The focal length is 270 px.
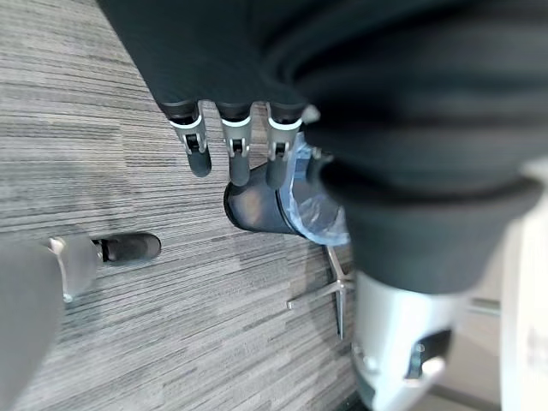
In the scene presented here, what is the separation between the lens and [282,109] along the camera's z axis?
112 mm

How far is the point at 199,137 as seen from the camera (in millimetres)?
149

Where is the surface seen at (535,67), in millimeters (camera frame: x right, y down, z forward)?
(44, -26, 45)

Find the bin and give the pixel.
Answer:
(256,210)

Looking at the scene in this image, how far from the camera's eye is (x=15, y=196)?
0.445 metres

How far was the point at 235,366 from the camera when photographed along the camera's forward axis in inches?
28.10

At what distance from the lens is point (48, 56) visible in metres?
0.467

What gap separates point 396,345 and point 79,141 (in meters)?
0.609

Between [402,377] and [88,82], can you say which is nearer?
[402,377]

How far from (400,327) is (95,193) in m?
0.590

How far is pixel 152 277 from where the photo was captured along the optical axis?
0.581 metres

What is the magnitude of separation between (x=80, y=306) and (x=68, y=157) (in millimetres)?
276

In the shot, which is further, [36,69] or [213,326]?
[213,326]

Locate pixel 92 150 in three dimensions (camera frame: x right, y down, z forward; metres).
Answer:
(-0.354, -0.134, 0.508)

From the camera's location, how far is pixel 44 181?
1.534ft

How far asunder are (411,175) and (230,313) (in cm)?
71.2

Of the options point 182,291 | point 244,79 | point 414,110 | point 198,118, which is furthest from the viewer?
point 182,291

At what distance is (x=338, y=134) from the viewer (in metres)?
0.065
